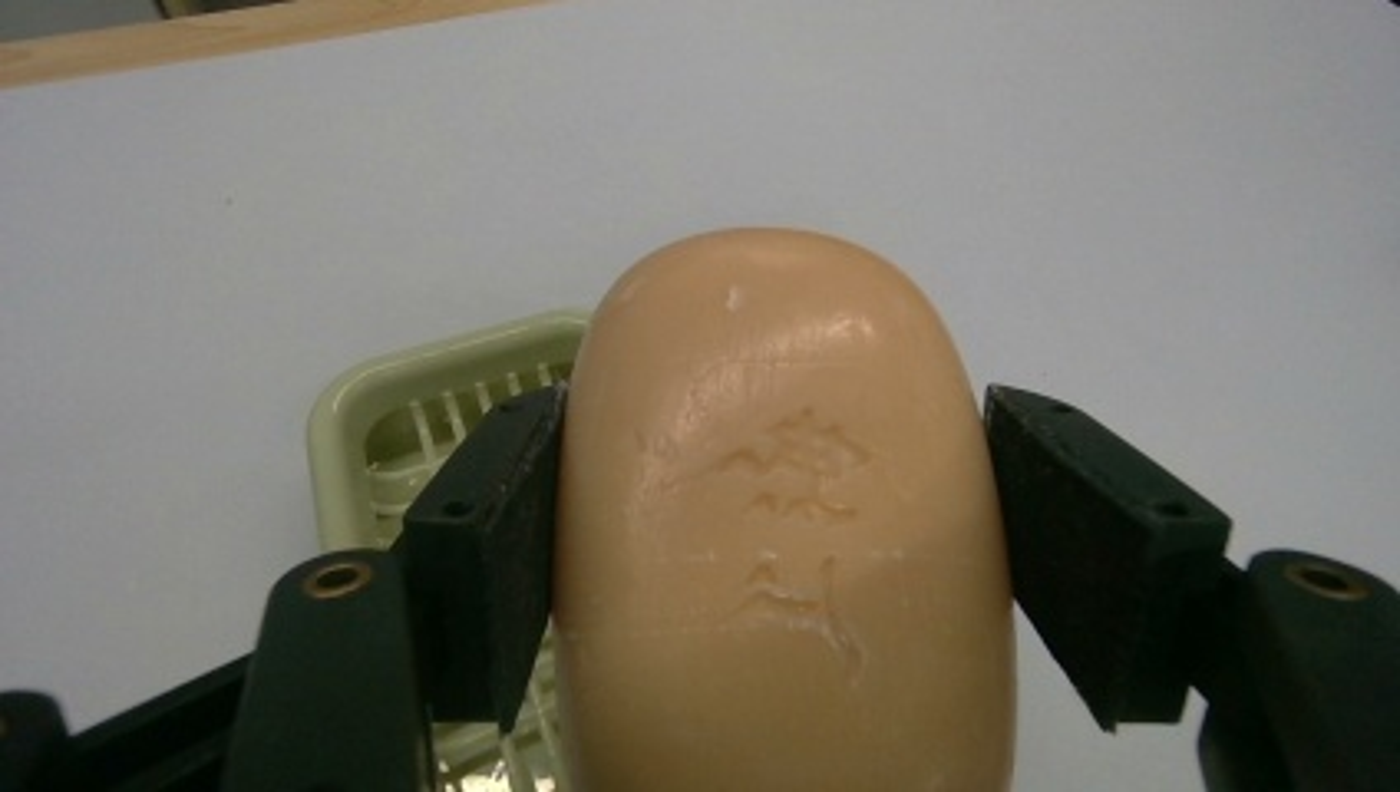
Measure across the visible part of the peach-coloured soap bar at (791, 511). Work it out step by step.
Real size: about 5.1 cm
Endpoints: (559, 511), (995, 511)
Size in pixels = 995 - 559 = 436 px
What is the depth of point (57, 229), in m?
0.242
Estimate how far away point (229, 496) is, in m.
0.196
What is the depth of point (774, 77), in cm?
31.8
